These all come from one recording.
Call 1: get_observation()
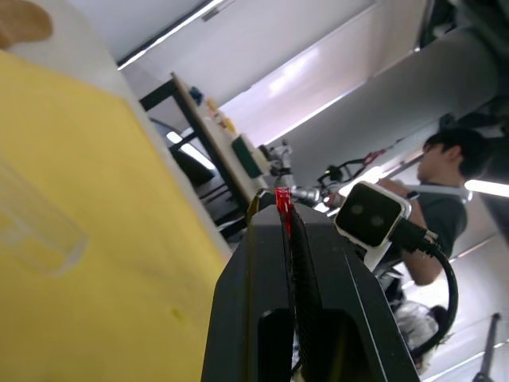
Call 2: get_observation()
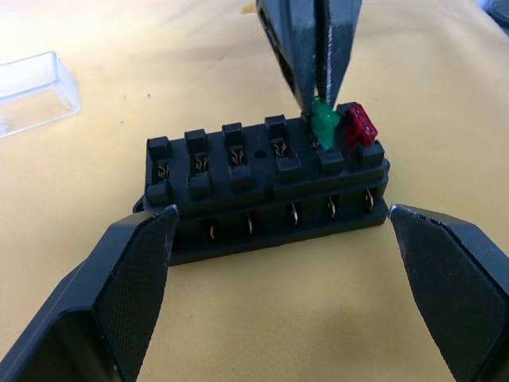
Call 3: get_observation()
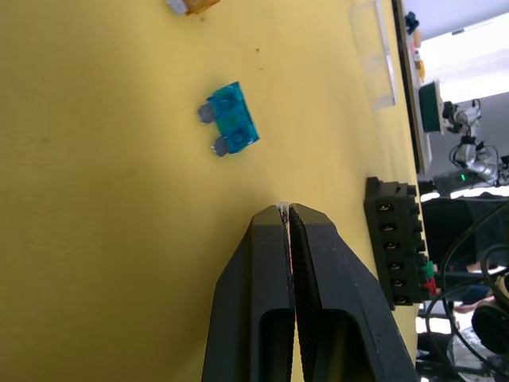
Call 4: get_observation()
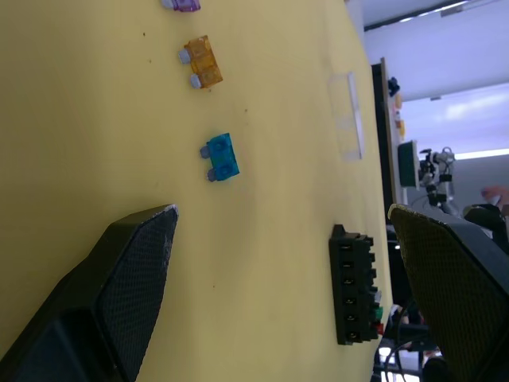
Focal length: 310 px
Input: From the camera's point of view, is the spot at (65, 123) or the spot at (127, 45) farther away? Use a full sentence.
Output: Of the spot at (127, 45) and the spot at (65, 123), the more remote from the camera is the spot at (127, 45).
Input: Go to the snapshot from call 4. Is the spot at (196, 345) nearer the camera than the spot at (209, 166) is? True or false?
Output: true
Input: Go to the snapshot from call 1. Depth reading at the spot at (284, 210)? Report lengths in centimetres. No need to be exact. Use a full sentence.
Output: The range from the camera to the spot at (284, 210) is 9 centimetres.
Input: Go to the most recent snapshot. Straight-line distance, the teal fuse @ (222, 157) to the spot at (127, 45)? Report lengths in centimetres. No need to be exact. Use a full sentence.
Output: The distance from the teal fuse @ (222, 157) to the spot at (127, 45) is 5 centimetres.
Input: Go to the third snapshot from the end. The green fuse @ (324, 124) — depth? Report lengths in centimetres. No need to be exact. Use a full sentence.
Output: The distance between the lens and the green fuse @ (324, 124) is 11 centimetres.
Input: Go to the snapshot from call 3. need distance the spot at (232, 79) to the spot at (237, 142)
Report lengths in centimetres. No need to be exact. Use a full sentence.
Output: distance from the spot at (232, 79) to the spot at (237, 142) is roughly 2 centimetres
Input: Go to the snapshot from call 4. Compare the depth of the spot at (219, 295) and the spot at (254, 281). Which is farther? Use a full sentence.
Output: Between the spot at (219, 295) and the spot at (254, 281), the more distant from the lens is the spot at (254, 281).
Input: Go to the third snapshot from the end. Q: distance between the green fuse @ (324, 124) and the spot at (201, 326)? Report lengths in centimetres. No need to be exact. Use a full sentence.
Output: Measured in 3D, the distance from the green fuse @ (324, 124) to the spot at (201, 326) is 8 centimetres.
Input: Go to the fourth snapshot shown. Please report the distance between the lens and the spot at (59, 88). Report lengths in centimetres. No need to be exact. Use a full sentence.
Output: The camera sees the spot at (59, 88) at a depth of 7 centimetres.
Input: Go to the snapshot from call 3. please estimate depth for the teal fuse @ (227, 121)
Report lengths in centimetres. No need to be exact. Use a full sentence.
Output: The camera is separated from the teal fuse @ (227, 121) by 9 centimetres.
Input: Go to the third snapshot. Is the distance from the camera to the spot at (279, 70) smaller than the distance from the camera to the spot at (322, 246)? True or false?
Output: false
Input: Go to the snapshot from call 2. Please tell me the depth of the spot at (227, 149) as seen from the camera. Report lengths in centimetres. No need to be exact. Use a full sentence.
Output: The spot at (227, 149) sits 12 centimetres from the camera.
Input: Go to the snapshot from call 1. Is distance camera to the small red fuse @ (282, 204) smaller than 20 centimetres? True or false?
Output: true
